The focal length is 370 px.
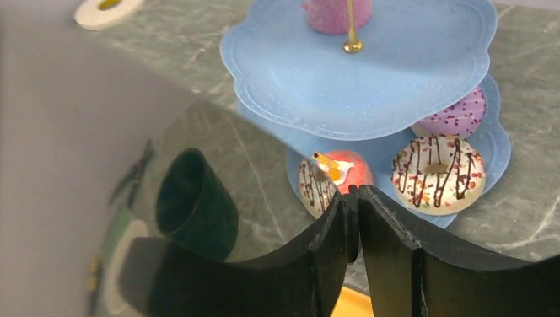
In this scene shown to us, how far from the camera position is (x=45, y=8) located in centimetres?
60.3

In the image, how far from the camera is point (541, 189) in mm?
289

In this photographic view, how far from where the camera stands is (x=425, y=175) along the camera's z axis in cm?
27.4

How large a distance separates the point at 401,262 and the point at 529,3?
18.96 inches

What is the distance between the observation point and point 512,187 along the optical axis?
296 mm

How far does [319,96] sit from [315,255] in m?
0.177

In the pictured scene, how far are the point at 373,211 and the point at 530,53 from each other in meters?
0.386

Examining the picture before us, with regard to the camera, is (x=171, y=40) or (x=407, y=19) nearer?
(x=407, y=19)

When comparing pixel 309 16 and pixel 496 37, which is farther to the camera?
pixel 496 37

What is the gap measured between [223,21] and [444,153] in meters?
0.385

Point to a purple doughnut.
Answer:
[457,113]

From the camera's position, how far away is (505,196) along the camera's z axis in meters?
0.293

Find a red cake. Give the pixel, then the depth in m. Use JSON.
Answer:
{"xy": [346, 172], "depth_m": 0.296}

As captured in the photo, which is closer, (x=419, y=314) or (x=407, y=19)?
(x=419, y=314)

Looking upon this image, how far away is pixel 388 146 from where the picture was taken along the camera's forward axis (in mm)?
334

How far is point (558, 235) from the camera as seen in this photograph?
0.266 m

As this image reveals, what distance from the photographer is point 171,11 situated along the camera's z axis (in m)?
0.584

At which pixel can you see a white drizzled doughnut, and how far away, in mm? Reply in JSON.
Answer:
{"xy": [438, 172], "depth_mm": 272}

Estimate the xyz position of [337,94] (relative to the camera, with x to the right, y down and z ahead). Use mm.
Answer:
(40, -44, 250)

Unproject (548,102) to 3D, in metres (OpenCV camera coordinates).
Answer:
(0.259, -0.054, 0.337)

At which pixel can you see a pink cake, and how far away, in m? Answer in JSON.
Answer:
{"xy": [336, 3], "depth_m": 0.289}
